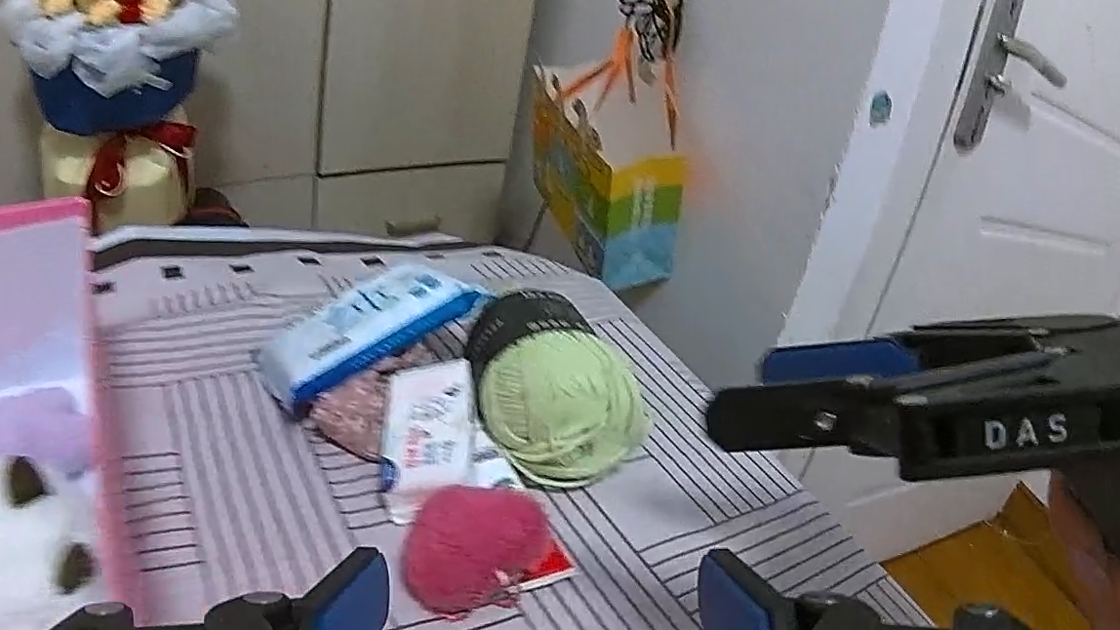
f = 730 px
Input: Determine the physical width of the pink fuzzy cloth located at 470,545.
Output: 2.4 in
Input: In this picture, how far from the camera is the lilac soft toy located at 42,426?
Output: 11.4 in
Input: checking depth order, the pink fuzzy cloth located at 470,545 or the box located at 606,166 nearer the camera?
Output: the pink fuzzy cloth
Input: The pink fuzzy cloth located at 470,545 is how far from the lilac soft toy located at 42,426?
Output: 8.4 in
